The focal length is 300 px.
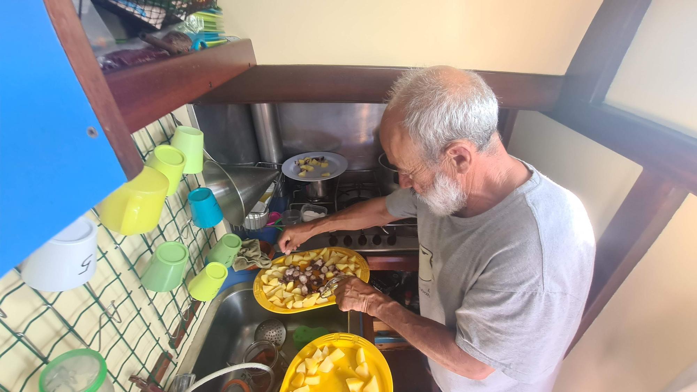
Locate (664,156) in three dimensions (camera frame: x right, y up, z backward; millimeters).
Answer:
(795, 98, -759)

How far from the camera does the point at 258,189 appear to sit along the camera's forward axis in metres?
1.08

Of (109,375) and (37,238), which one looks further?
(109,375)

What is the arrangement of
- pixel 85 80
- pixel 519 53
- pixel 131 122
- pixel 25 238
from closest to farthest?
pixel 25 238 → pixel 85 80 → pixel 131 122 → pixel 519 53

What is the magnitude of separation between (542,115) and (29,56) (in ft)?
5.00

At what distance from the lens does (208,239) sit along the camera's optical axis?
117cm

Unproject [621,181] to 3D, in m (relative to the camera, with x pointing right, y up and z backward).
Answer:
(0.83, 0.04, -0.92)

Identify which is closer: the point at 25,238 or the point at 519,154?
the point at 25,238

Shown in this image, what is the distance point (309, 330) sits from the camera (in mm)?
1205

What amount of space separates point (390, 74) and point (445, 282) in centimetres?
72

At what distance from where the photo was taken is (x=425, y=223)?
994 millimetres

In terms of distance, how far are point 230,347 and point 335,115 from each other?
46.7 inches

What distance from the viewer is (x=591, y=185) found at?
1.03m

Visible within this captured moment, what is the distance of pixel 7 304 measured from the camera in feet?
1.56

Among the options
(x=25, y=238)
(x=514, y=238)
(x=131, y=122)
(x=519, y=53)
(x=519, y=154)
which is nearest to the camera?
(x=25, y=238)

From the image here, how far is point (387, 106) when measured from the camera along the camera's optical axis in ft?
2.58

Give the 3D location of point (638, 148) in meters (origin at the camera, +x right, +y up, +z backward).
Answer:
(0.80, 0.13, -0.83)

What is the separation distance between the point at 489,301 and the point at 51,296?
88cm

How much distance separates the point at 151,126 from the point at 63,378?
571 mm

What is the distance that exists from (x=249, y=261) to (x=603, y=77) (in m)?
1.41

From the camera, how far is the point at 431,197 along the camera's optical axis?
82 cm

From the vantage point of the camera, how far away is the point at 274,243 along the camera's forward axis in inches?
53.2

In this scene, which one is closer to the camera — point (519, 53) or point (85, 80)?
point (85, 80)
